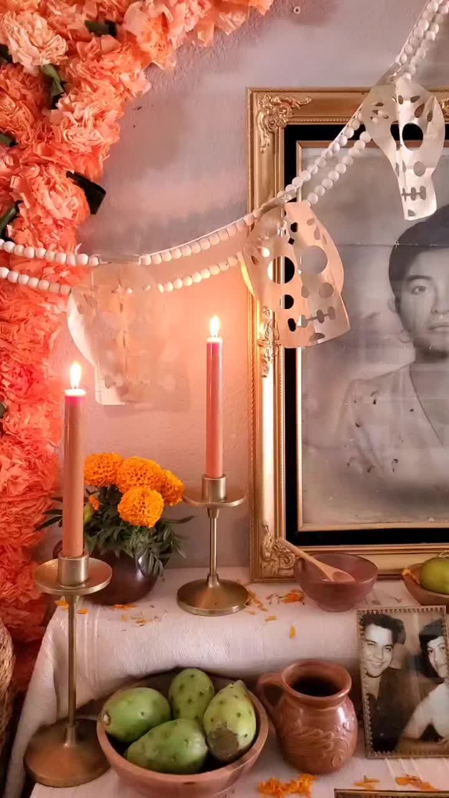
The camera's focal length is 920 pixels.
* **the cut paper skull at (397, 153) depth value:** 109 cm
* **range the pink taper candle at (73, 469) to the marigold bouquet at (130, 510):** 12 cm
* **depth of the dark ceramic vase at (121, 579):** 113 cm
* **Distance (the brass candlestick at (70, 734), the dark ceramic vase at (121, 579)):** 19 cm
